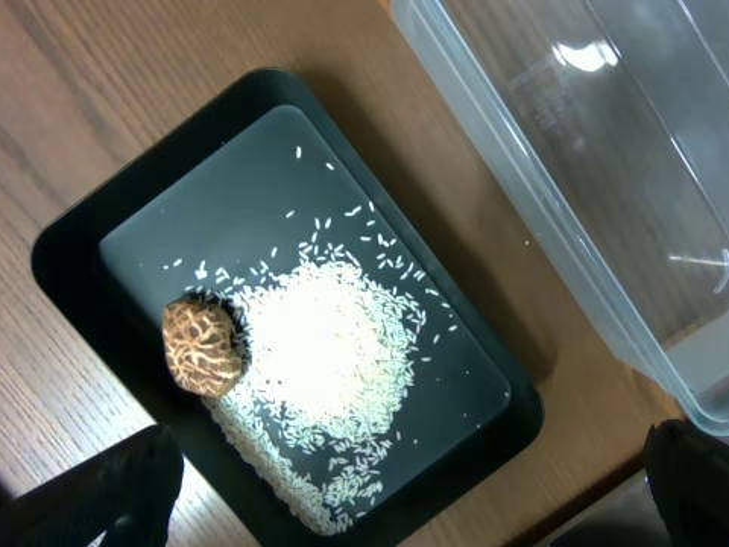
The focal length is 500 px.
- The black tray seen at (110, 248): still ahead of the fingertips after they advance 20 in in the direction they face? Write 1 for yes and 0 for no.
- 0
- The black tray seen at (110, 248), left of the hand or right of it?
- left
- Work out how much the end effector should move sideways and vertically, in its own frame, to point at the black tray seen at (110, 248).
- left by 7.7 in and down by 2.0 in
